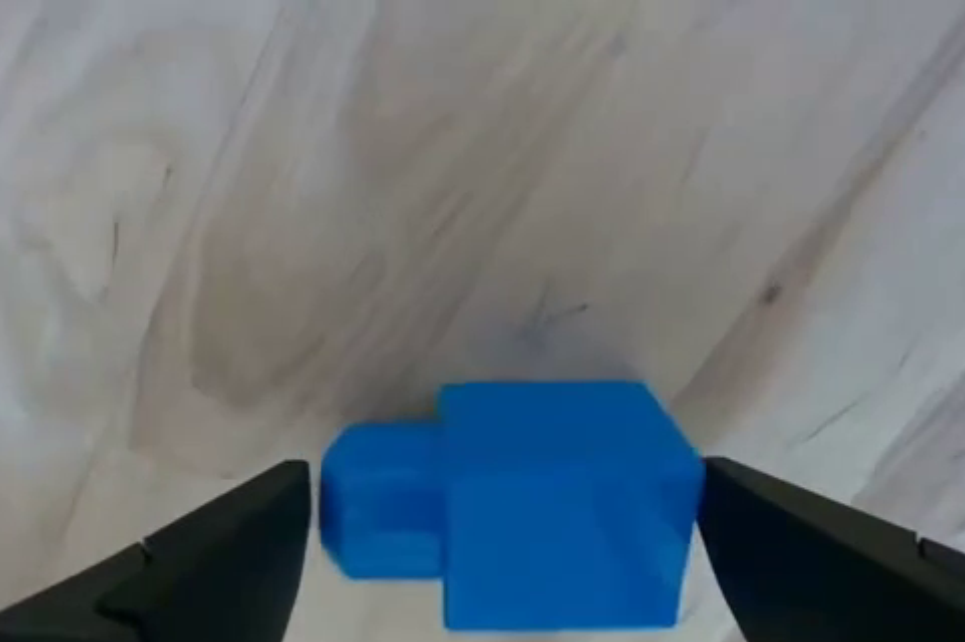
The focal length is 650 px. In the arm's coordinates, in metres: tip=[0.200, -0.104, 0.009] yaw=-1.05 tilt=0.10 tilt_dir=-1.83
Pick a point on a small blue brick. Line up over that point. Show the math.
Small blue brick: pixel (524, 498)
Going straight down, the gripper lands at: (498, 479)
Gap right in the image ≈ 0.002 m
Gap up in the image ≈ 0.004 m
Image right, in the arm's axes = (cos(yaw), sin(yaw)) = (cos(-1.05), sin(-1.05)) = (0.498, -0.867)
Image up, in the arm's axes = (-sin(yaw), cos(yaw)) = (0.867, 0.498)
Move = gap right × image right + gap up × image up = 0.002 × (0.498, -0.867) + 0.004 × (0.867, 0.498) = (0.004, 0.000) m
Goal = tip + move = (0.200, -0.104) + (0.004, 0.000) = (0.204, -0.104) m
Distance to move = √(0.004² + 0.000²) = 0.004 m
Lined up already (within 0.02 m)? 0.004 < 0.02, so yes
